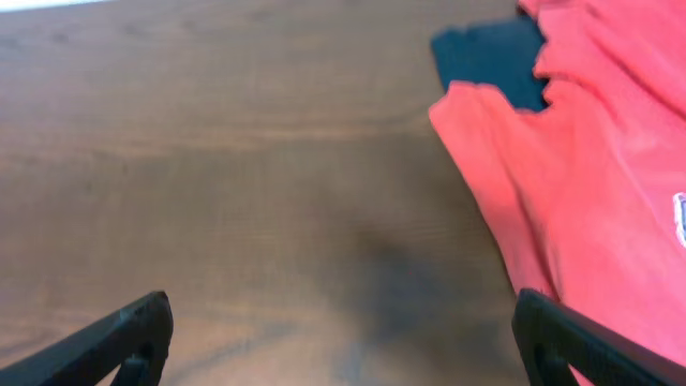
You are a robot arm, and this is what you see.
<question>Still short of the dark blue cloth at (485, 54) after the jaws advance 20 centimetres straight ahead? Reply YES or NO.</question>
<answer>YES</answer>
<question>Please report the up or down distance, in the wrist camera image, between the gripper's pointing line and the dark blue cloth.</question>
<answer>Up: 5.1 centimetres</answer>
<question>Operator question: is the dark blue cloth to the gripper's left in this view? Reply YES or NO.</question>
<answer>NO</answer>
